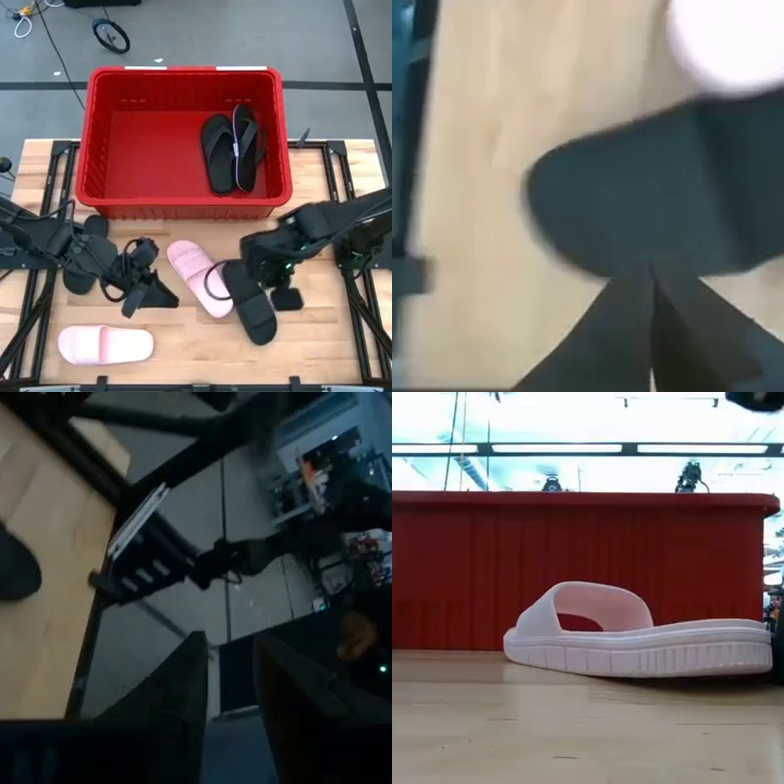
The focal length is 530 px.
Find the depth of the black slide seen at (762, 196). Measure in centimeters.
28.5

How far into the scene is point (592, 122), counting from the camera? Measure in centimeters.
32.4

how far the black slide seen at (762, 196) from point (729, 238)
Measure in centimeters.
3.0

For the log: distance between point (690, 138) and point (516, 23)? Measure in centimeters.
13.6

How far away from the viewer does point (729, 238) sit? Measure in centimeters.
29.3

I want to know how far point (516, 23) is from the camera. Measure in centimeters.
33.3

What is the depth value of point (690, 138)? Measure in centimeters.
29.5

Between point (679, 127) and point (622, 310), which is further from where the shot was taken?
point (679, 127)

